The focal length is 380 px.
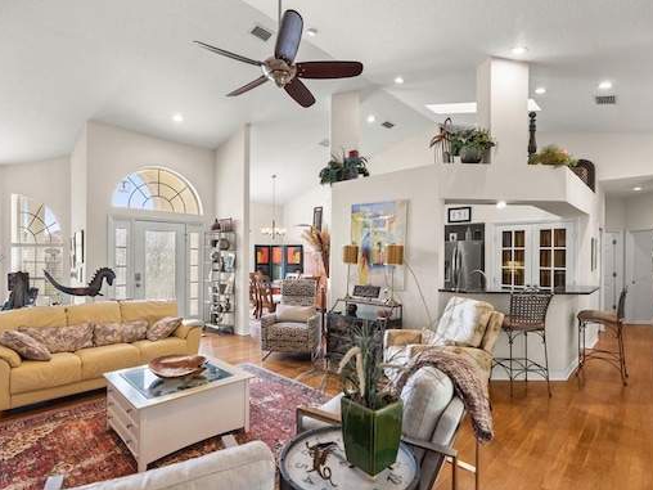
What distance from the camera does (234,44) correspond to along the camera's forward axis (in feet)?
14.7

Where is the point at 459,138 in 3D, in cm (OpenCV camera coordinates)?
(149, -120, 426)

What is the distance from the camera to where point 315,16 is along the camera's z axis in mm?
3738

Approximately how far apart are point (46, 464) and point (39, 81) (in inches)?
163

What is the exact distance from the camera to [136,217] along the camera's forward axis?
618 centimetres

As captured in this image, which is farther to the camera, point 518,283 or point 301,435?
point 518,283

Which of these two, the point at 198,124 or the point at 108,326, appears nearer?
the point at 108,326

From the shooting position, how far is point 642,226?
25.5 feet

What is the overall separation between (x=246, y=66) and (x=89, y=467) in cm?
444

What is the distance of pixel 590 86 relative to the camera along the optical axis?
4.39 m

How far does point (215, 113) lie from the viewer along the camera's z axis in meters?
5.87

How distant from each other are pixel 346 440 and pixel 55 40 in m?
4.73

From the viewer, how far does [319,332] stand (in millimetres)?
5244

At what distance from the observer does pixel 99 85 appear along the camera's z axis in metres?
4.75

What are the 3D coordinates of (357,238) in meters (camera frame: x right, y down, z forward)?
(0.41, -0.08, 4.99)

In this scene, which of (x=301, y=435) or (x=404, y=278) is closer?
(x=301, y=435)

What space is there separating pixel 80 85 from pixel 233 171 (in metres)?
2.55

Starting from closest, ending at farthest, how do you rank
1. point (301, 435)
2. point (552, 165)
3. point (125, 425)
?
point (301, 435)
point (125, 425)
point (552, 165)

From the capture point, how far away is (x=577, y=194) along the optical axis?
481 cm

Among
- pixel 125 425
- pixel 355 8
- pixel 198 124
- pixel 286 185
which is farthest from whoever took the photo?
pixel 286 185

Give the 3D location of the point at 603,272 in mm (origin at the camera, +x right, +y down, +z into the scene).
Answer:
(5695, 560, 7797)

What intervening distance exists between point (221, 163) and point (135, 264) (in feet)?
7.68

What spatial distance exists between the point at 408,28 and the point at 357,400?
3.63 m
